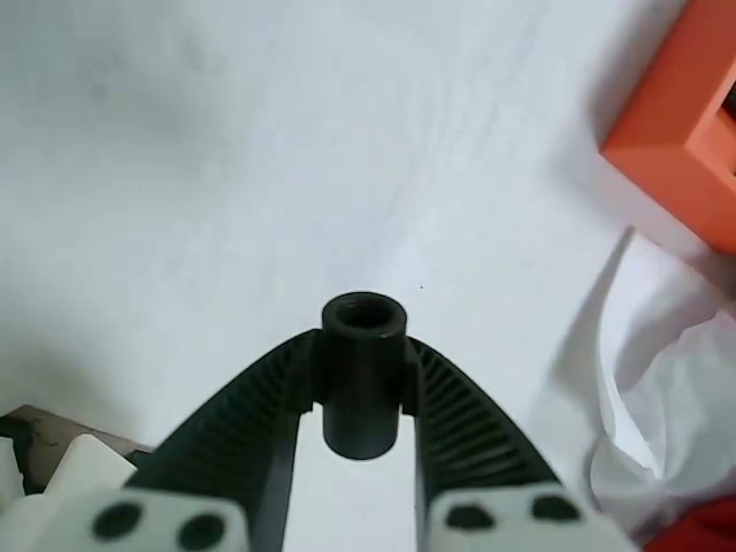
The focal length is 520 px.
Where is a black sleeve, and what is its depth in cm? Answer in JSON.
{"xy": [365, 392], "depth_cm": 12.5}
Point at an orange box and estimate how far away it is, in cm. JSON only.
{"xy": [679, 138], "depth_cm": 21.2}
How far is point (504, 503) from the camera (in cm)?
7.8
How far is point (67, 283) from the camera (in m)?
0.195
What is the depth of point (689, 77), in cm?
22.5
